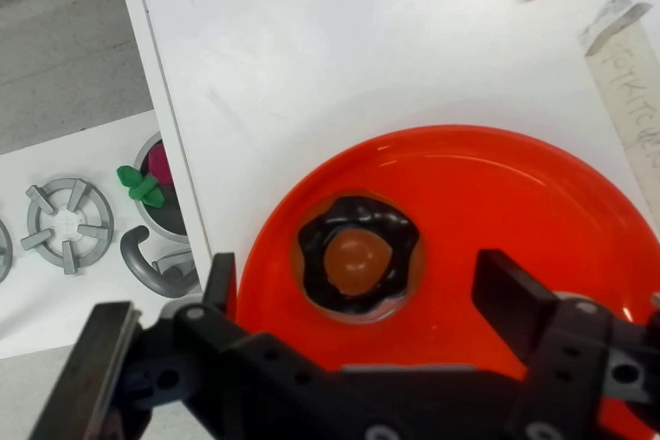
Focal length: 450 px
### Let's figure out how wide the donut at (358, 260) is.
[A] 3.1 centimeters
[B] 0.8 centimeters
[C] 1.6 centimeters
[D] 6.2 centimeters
D

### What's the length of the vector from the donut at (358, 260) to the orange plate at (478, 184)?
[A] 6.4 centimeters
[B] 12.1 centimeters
A

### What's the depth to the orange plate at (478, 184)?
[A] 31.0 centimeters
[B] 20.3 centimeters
B

